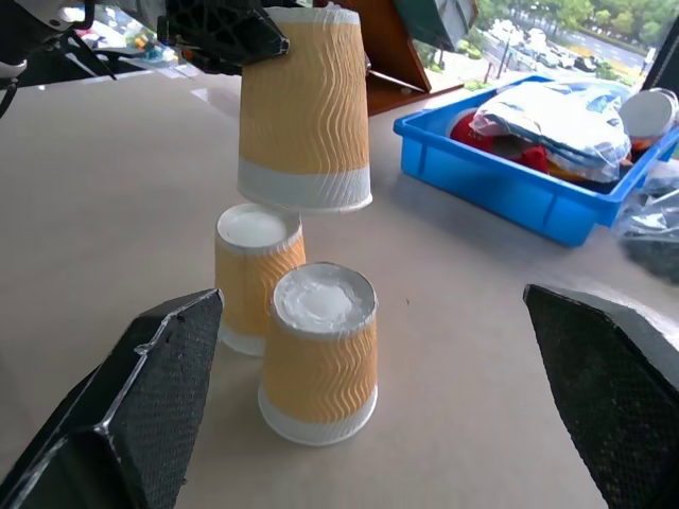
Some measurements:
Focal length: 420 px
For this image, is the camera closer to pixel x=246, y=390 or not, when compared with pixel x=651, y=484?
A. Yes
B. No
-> B
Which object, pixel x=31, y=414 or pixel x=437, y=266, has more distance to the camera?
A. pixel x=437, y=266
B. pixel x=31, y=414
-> A
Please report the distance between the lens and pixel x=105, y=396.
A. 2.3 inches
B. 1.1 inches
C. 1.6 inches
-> A
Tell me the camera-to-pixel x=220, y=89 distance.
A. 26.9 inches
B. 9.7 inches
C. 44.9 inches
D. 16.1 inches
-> A
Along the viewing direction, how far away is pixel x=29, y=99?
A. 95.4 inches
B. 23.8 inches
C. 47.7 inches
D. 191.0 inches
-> B
